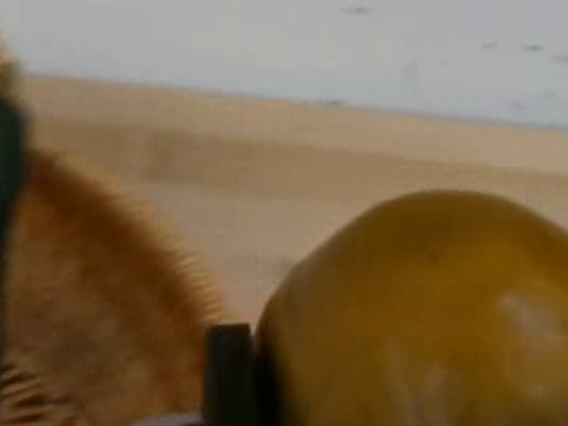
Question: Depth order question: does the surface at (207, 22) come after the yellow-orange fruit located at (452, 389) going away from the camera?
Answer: yes

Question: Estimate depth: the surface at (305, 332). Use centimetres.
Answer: approx. 16.9 cm

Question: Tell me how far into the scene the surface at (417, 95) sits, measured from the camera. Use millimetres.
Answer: approx. 528 mm

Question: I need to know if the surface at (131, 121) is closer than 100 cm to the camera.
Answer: yes

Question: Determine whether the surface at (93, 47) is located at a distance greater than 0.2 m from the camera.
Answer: yes

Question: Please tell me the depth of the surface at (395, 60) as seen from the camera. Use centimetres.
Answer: approx. 53.6 cm

